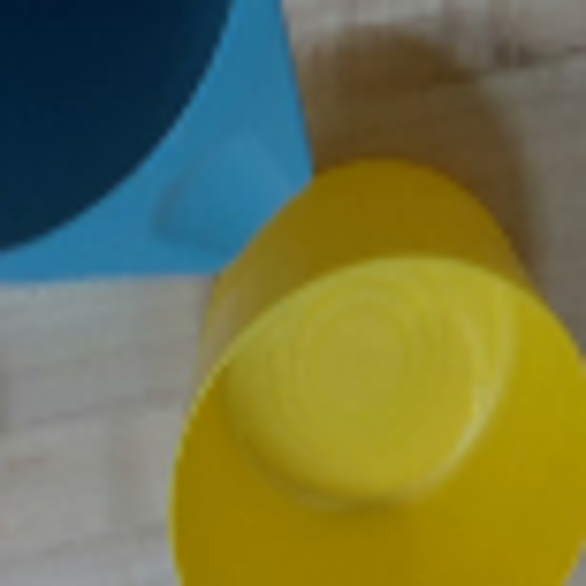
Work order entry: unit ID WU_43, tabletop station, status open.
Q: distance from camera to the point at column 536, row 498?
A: roughly 26.6 cm
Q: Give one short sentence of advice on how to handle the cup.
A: Grip it gently by the rim or side so that it doesn't tip or get squashed.
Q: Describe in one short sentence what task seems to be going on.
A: A robot or hand-held gripper seems to be approaching a cup, perhaps to pick it up or move it.
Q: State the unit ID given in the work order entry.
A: WU_43
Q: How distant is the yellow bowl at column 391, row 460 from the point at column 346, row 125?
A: roughly 8.7 cm
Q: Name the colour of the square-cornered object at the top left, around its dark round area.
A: Blue
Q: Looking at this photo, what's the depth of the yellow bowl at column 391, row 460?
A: roughly 28.7 cm
